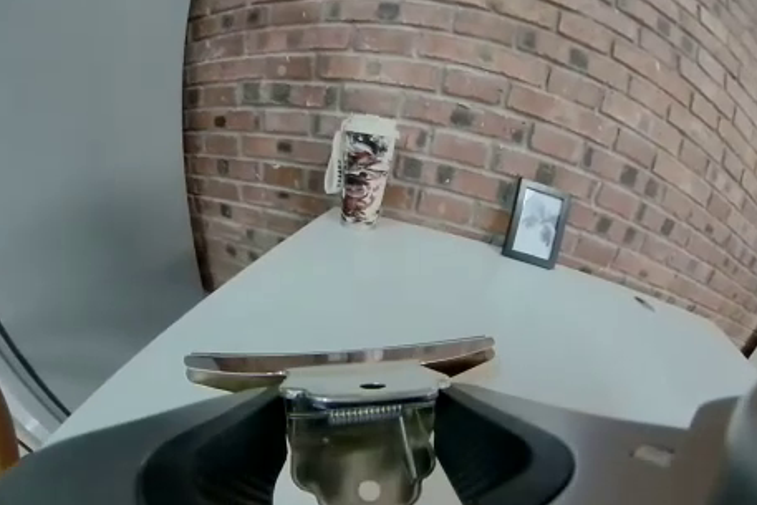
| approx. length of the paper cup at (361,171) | 17cm |
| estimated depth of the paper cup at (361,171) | 38cm |
